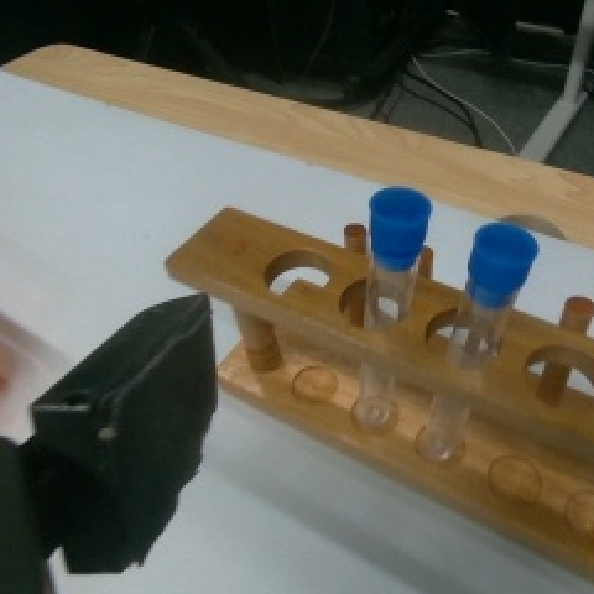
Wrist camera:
the blue cap seen at <402, 206> grasp width: 0.014 meters
approx. length of the blue cap seen at <402, 206>: 0.021 meters
depth at the blue cap seen at <402, 206>: 0.141 meters
camera-to-test tube seen at <503, 256> distance: 0.132 meters
